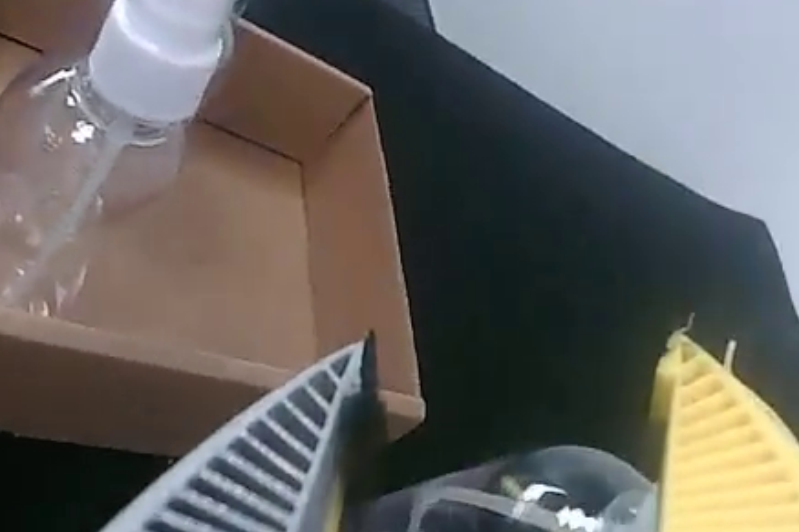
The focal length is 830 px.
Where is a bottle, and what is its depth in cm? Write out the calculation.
Location: (70, 139)
Opposite edges: (21, 75), (158, 156)
Apparent size = √((158 − 21)² + (156 − 75)²) = 159 px
Actual size ≈ 4.0 cm
Depth = focal length × actual size ÷ apparent size = 830 × 4.0 ÷ 159 = 20.9 cm
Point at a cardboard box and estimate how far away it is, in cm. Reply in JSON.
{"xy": [264, 266], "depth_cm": 33.0}
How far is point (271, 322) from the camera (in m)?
0.316
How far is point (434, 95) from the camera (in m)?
0.506
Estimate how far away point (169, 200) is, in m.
0.319
